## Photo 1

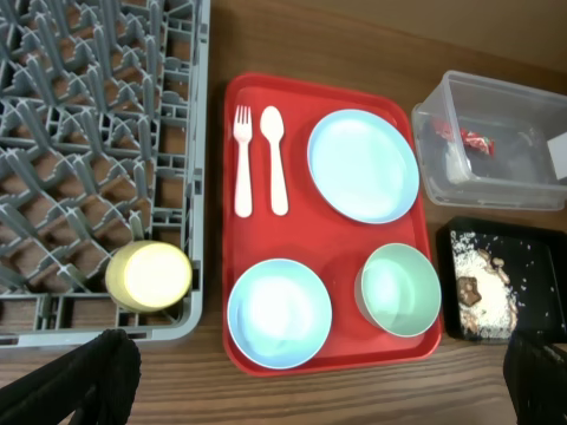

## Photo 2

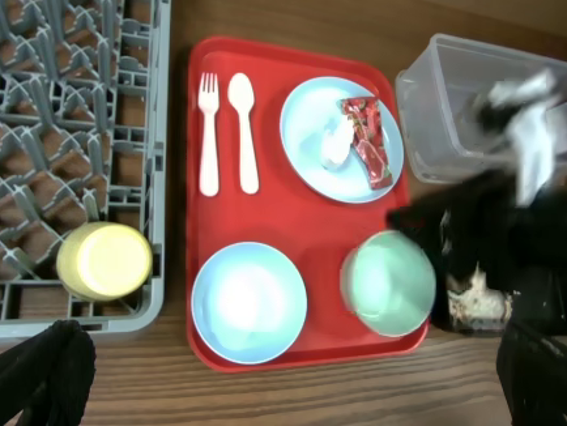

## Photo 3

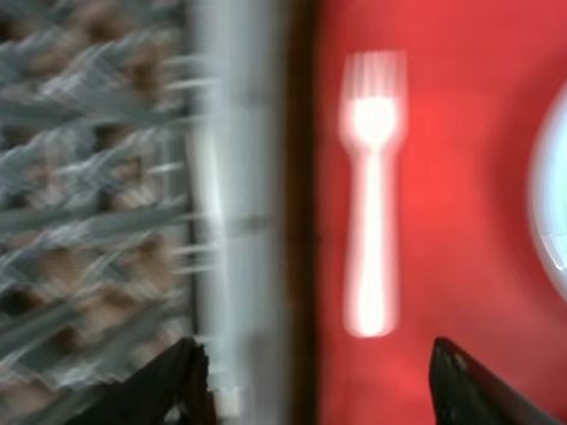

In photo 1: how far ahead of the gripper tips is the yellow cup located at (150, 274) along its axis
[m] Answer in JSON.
{"answer_m": 0.20}
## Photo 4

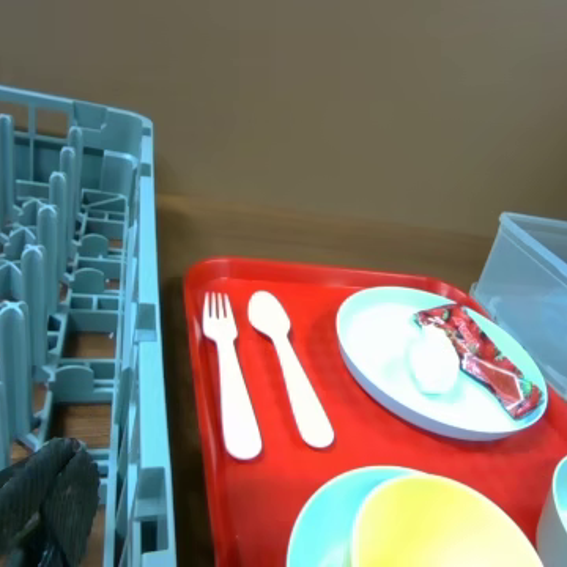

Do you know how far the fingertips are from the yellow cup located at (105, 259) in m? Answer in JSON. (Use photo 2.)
{"answer_m": 0.28}
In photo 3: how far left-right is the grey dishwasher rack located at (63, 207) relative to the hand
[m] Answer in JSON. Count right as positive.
{"right_m": -0.14}
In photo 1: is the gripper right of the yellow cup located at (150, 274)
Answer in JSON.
{"answer": true}
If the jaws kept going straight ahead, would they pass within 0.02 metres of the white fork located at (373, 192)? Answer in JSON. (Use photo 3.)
{"answer": false}
